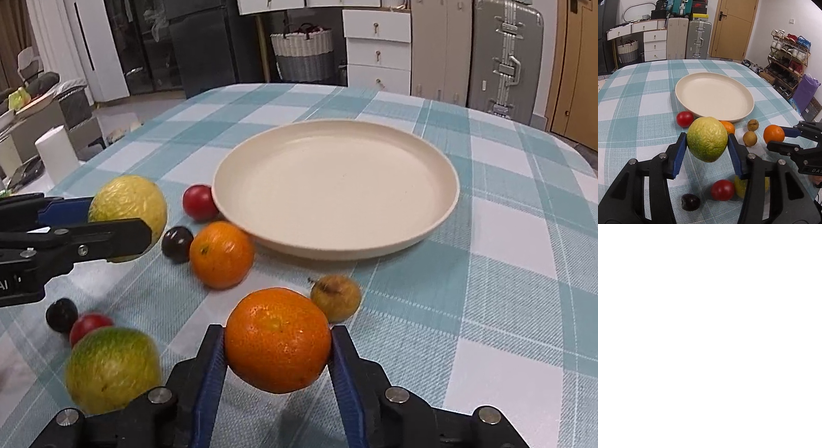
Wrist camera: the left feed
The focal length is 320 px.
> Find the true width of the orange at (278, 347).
Approx. 3.8 cm.
